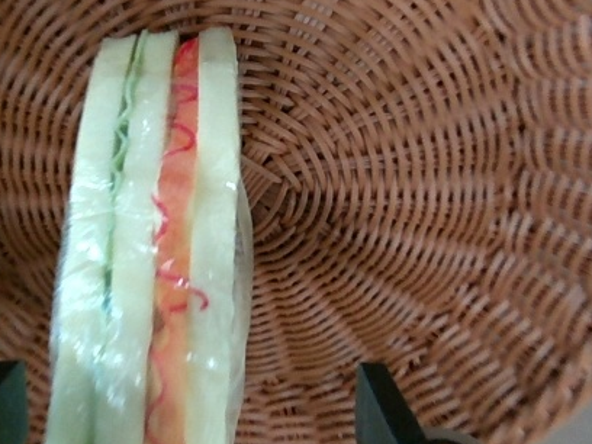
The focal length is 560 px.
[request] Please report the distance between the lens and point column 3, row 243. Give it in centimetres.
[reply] 23.1
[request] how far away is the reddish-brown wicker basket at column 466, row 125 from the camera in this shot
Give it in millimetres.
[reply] 215
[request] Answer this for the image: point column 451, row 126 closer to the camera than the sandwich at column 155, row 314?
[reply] no
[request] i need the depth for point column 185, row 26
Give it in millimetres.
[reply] 192
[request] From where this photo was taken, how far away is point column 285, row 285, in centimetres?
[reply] 24.7
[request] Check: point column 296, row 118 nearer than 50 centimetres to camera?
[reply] yes
